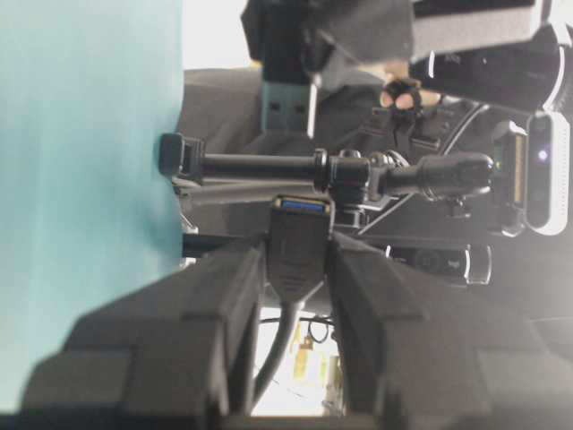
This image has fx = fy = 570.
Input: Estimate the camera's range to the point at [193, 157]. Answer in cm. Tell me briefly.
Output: The point at [193, 157] sits about 50.9 cm away.
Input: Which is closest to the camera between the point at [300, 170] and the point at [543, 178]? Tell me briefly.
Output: Going with the point at [543, 178].
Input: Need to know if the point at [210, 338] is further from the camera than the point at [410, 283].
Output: No.
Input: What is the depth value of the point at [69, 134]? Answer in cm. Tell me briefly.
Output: It's roughly 37.6 cm from the lens.
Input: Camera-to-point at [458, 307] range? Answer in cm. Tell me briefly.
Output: It's about 8.6 cm away.
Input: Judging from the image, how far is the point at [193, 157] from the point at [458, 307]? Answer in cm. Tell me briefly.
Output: approx 44.0 cm
